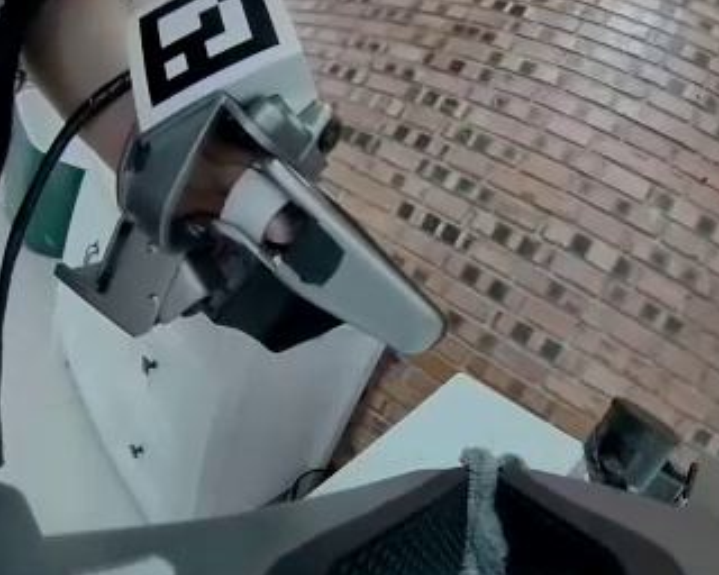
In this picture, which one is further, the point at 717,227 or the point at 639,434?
the point at 717,227

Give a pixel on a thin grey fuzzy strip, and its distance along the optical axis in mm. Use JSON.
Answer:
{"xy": [479, 544], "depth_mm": 87}

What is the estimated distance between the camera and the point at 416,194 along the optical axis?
32.67 inches

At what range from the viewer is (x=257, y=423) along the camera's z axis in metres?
0.63

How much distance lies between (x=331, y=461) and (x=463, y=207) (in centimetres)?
78.1

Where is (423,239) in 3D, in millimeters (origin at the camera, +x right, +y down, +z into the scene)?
(150, -119, 812)

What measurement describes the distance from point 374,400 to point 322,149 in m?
0.79

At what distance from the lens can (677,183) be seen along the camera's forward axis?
18.88 inches

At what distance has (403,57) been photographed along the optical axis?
0.89 metres

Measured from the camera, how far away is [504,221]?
2.301ft

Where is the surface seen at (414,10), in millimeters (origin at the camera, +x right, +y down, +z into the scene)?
(100, -848, 884)

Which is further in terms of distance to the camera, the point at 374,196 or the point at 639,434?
the point at 374,196

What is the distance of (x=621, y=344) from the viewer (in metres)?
0.54

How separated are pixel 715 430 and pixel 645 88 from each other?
2.650 ft

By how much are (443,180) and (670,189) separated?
0.53 m

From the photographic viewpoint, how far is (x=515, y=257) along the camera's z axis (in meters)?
0.68

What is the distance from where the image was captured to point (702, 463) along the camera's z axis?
226 mm

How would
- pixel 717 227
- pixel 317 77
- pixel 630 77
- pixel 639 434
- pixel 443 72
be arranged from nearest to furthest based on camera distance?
1. pixel 639 434
2. pixel 717 227
3. pixel 630 77
4. pixel 443 72
5. pixel 317 77
